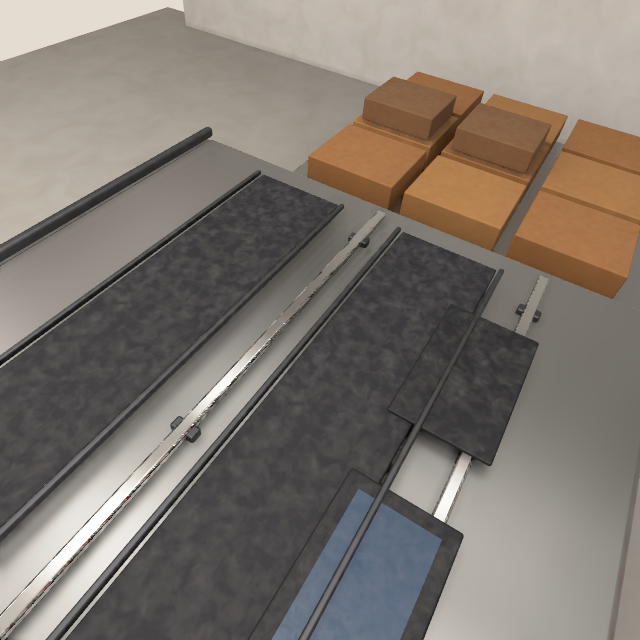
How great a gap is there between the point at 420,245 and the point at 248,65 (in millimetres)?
4610

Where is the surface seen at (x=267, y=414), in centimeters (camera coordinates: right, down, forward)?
(-17.8, 32.1, 164.0)

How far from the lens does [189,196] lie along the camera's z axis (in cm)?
252.0

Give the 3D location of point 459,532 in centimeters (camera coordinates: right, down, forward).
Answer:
(40.7, 62.0, 140.9)

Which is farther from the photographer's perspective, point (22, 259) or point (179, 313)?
point (22, 259)

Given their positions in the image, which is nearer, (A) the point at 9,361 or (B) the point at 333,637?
(B) the point at 333,637

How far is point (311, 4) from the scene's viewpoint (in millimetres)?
5463

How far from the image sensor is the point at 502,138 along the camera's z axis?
10.343 feet

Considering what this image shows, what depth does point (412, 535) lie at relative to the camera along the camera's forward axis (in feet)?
4.574

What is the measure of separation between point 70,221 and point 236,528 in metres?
1.762

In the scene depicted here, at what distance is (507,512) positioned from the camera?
151.8cm

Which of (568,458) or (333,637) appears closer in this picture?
(333,637)

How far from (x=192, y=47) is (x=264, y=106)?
5.903 ft

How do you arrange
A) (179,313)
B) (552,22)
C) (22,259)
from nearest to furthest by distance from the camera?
1. (179,313)
2. (22,259)
3. (552,22)

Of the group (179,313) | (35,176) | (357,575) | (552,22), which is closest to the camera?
(357,575)

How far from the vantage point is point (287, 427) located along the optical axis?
1612 millimetres

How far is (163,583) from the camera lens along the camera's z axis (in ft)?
4.205

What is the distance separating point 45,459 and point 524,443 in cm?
157.0

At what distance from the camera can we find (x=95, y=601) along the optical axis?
1.285 m

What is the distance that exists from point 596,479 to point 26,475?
181.2cm

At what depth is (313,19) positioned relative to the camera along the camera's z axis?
5.559 meters

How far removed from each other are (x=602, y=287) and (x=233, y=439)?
7.303ft

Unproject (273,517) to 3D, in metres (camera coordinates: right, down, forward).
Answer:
(-0.136, 0.578, 1.414)
